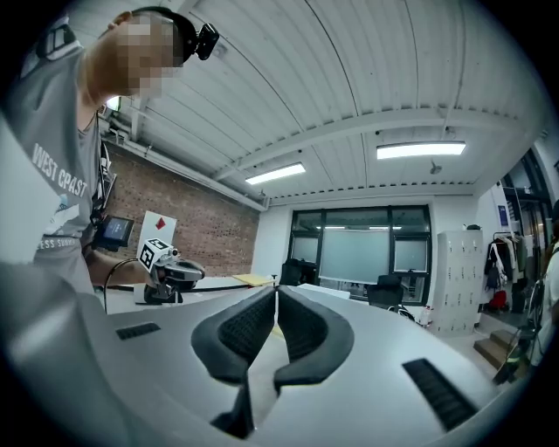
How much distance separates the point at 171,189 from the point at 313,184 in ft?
10.441

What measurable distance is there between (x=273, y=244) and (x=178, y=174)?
3028mm

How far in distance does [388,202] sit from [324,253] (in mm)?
2022

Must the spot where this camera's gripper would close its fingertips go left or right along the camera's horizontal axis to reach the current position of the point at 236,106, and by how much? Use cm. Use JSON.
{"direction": "left", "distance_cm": 51.7}

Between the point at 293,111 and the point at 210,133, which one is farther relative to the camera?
the point at 210,133

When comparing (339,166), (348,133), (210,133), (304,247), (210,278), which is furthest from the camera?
(304,247)

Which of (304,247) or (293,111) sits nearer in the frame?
(293,111)

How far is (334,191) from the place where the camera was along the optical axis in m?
3.152

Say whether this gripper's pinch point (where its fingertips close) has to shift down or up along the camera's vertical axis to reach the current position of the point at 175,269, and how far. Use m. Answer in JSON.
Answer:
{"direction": "down", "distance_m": 0.069}

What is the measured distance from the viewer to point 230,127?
65.14 inches

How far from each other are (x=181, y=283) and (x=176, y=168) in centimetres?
278.3

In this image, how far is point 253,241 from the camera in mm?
4291

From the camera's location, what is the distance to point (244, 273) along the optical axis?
3926 millimetres

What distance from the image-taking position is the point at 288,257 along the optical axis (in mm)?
3827

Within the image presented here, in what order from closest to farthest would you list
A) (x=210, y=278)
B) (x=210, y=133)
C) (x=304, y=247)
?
(x=210, y=133)
(x=210, y=278)
(x=304, y=247)

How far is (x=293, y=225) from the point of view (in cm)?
408.2

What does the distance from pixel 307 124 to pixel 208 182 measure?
2.295 m

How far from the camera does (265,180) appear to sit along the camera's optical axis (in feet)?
7.796

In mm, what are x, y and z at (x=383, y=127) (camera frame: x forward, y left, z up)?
(1051, -1162, 1033)

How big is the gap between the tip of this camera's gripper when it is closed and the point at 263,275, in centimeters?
405.9

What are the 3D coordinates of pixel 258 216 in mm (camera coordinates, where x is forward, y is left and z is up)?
(4483, 683, 170)

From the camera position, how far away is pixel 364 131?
46.53 inches

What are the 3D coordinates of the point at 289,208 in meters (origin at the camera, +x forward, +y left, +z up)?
(3.962, -0.347, 0.388)

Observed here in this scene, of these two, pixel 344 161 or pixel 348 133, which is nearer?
pixel 348 133

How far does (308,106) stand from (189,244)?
3.336 meters

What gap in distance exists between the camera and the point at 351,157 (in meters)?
1.921

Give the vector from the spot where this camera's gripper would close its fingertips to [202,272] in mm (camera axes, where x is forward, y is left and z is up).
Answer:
(196, 189, -81)
